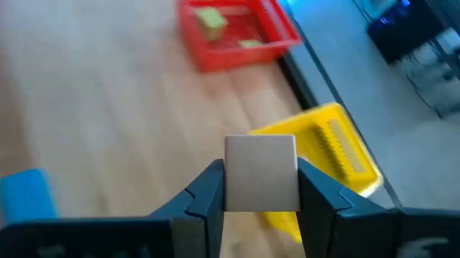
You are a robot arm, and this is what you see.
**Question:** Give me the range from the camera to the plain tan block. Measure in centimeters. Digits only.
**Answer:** 9.3

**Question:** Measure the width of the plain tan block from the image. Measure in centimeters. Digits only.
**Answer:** 2.8

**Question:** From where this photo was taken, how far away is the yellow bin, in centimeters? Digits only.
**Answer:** 32.2

